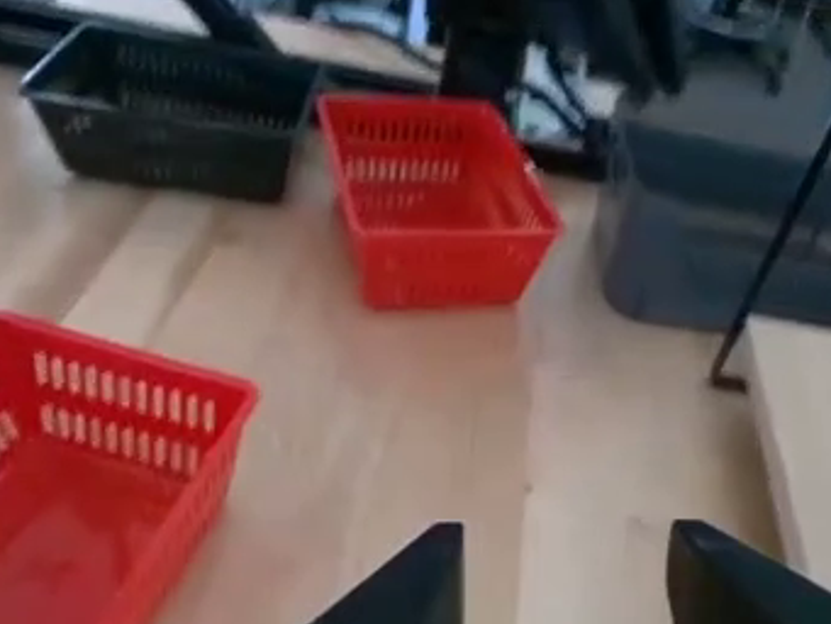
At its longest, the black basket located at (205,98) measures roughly 16.5 cm.
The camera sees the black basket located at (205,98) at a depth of 52.5 cm.
